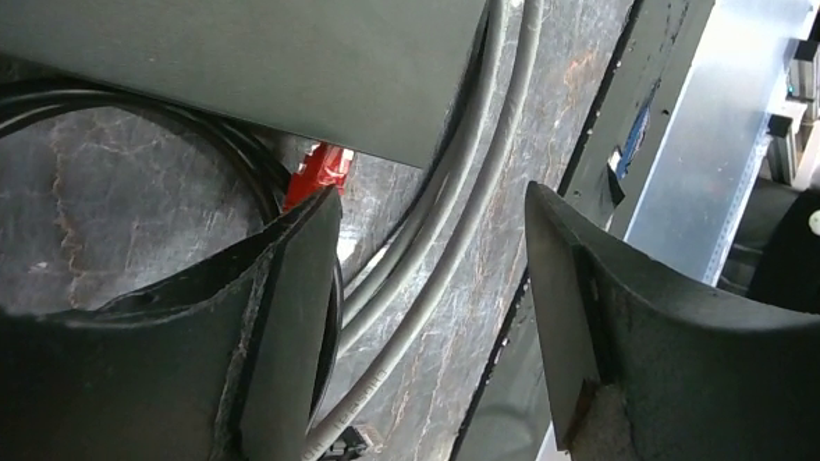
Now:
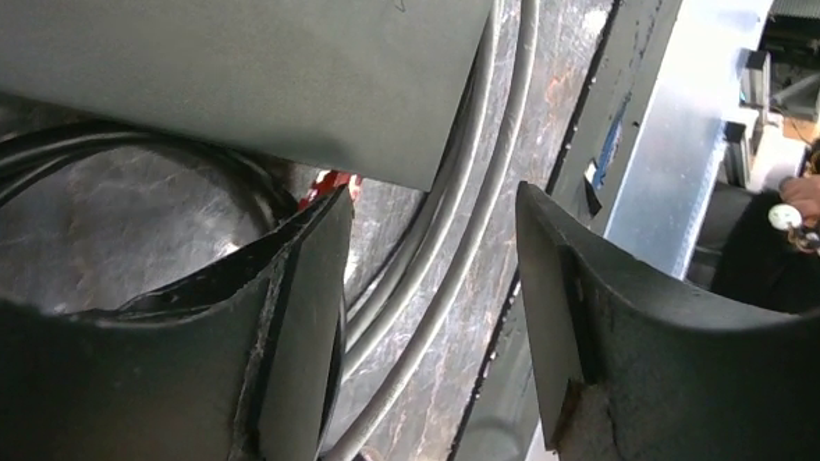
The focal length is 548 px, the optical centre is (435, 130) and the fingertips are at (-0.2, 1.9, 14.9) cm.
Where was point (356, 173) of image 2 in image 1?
[342, 147]
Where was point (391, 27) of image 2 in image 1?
out of view
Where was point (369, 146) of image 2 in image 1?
[358, 120]
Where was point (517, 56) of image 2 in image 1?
[520, 37]
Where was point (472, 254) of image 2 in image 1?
[482, 237]
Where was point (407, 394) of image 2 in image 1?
[410, 375]
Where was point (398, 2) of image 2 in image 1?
out of view
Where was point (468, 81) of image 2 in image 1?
[470, 58]
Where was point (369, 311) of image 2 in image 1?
[368, 288]
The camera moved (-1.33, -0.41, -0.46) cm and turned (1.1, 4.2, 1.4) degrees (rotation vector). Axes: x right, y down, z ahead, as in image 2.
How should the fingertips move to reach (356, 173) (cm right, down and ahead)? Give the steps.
In image 1: (342, 147)
Lens distortion: small
Without the rotation = (342, 147) rotated by (-1.1, -4.2, -1.4) degrees = (301, 161)
Shift in x = 301 - 356 = -55 px
Pixels from centre = 301 - 435 = -134 px
Depth = (focal length * move right - pixels from centre * move ahead) / shift = (548 * (-1.33) - (-134) * (-0.46)) / (-55) = (-728.84 - 61.64) / (-55) = -790.48 / (-55) = 14.4 cm
Right of the camera = (x - centre x) * depth / focal length = (356 - 435) * 14.4 / 548 = -2.1 cm
Down from the camera = (y - centre y) * depth / focal length = (173 - 130) * 14.4 / 548 = 1.1 cm
From the fingertips = (right, down, depth) - fingertips = (-2.1, 1.1, 14.4) - (-0.2, 1.9, 14.9) = (-1.9, -0.8, -0.5) cm
Between the fingers? yes
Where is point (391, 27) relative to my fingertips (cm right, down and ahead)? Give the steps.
In image 1: out of view, so can't triangulate
Depth ~ 14.0 cm
Right of the camera = (x - centre x) * depth / focal length = (391 - 435) * 14.0 / 548 = -1.1 cm
Down from the camera = (y - centre y) * depth / focal length = (27 - 130) * 14.0 / 548 = -2.6 cm
From the fingertips = (right, down, depth) - fingertips = (-1.1, -2.6, 14.0) - (-0.2, 1.9, 14.9) = (-0.9, -4.5, -0.9) cm
Between the fingers? no
